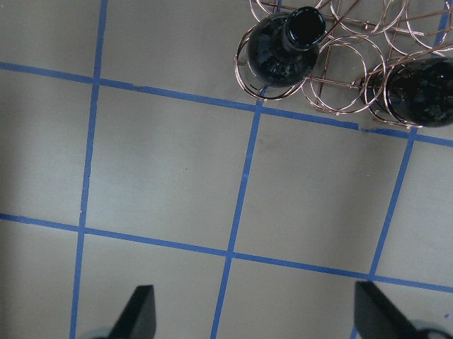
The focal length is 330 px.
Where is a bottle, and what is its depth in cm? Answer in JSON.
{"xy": [274, 42], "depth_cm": 29.4}
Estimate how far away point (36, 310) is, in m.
0.561
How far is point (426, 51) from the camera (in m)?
0.433
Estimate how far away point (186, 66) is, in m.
0.476
